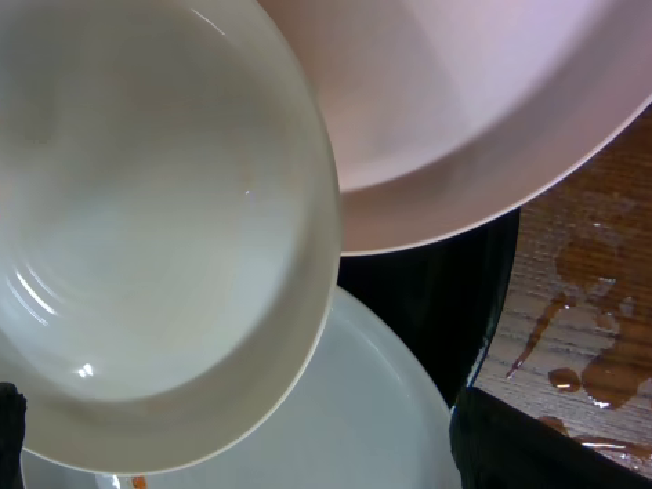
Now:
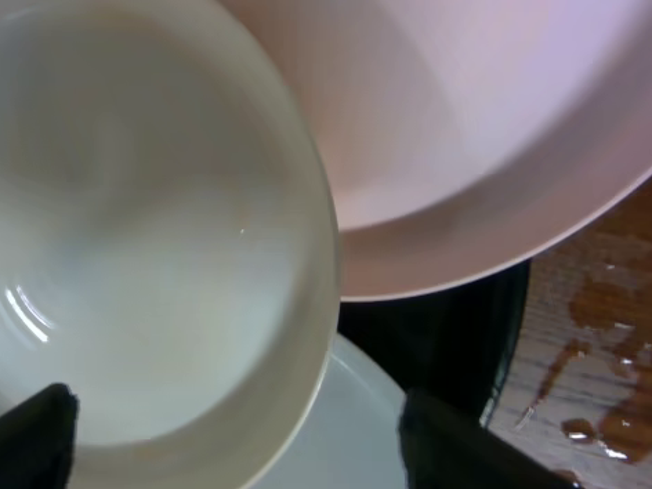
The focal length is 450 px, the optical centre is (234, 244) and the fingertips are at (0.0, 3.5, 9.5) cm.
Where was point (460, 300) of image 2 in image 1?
[456, 256]
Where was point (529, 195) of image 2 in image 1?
[519, 150]
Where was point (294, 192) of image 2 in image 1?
[300, 151]
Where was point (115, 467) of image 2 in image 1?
[123, 421]
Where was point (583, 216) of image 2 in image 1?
[572, 162]
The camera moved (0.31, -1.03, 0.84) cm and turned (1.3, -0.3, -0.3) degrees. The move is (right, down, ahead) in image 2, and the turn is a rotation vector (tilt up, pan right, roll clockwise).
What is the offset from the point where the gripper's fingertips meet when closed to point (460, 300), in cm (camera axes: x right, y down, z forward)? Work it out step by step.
Same point in image 1: (456, 256)
Lens distortion: small
With the camera's turn undone = (456, 256) rotated by (-1.3, 0.3, 0.3) degrees = (459, 267)
Parallax in y = 267 - 300 = -33 px
Pixels from centre = 267 - 244 = 23 px
Depth = (focal length * move down - pixels from centre * move ahead) / parallax = (450 * (-1.03) - 23 * 0.84) / (-33) = (-463.5 - 19.32) / (-33) = -482.82 / (-33) = 14.6 cm
Right of the camera = (x - centre x) * depth / focal length = (460 - 234) * 14.6 / 450 = 7.3 cm
Down from the camera = (y - centre y) * depth / focal length = (300 - 244) * 14.6 / 450 = 1.8 cm
Offset = (right, down, depth) - fingertips = (7.3, 1.8, 14.6) - (0.0, 3.5, 9.5) = (7.3, -1.7, 5.1) cm
Would the fingertips close on that exact spot? no
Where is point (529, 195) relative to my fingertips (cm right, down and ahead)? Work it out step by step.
Same point in image 1: (519, 150)
Lens distortion: small
With the camera's turn undone = (519, 150) rotated by (-1.3, 0.3, 0.3) degrees = (521, 162)
Parallax in y = 162 - 195 = -33 px
Pixels from centre = 162 - 244 = -82 px
Depth = (focal length * move down - pixels from centre * move ahead) / parallax = (450 * (-1.03) - (-82) * 0.84) / (-33) = (-463.5 - (-68.88)) / (-33) = -394.62 / (-33) = 12.0 cm
Right of the camera = (x - centre x) * depth / focal length = (529 - 234) * 12.0 / 450 = 7.9 cm
Down from the camera = (y - centre y) * depth / focal length = (195 - 244) * 12.0 / 450 = -1.3 cm
Offset = (right, down, depth) - fingertips = (7.9, -1.3, 12.0) - (0.0, 3.5, 9.5) = (7.9, -4.8, 2.5) cm
Would the fingertips close on that exact spot? no
